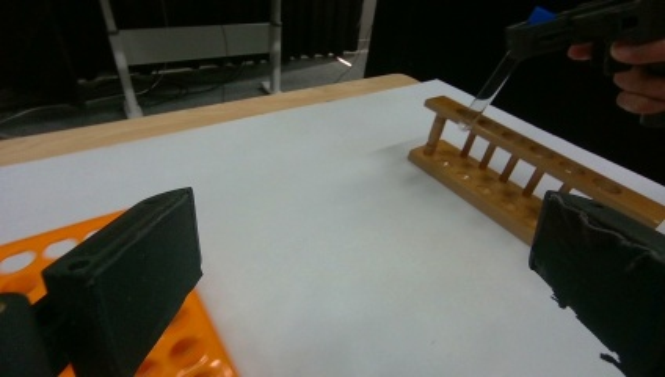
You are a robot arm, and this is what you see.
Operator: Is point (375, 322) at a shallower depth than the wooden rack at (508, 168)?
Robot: yes
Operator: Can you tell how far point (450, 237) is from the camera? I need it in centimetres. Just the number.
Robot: 34.5
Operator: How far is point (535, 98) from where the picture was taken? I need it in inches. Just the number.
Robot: 40.0
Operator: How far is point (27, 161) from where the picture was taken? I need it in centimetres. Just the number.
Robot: 38.7
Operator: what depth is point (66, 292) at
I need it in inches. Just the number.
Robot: 2.1
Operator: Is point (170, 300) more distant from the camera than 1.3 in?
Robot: yes
